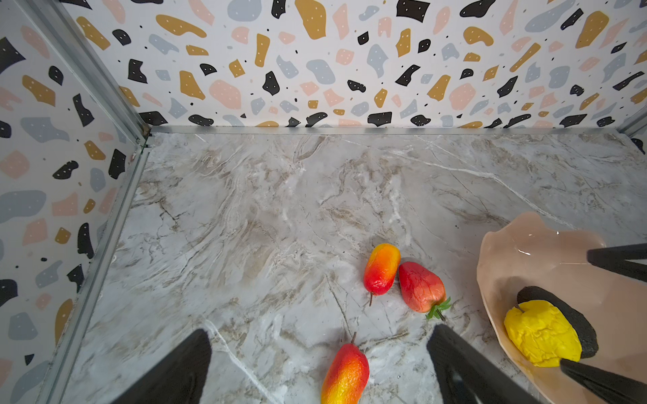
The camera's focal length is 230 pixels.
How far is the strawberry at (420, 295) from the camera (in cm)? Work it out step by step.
True size ≈ 5.6 cm
Edge pixels: (411, 309), (434, 274)
Size in pixels = √((434 - 411)² + (309 - 274)²) = 42 px
Distance = focal length × true size / size in pixels = 230 × 5.6 / 42 = 30.7 cm
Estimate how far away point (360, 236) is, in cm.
39.1
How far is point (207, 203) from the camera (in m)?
0.401
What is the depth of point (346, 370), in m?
0.264
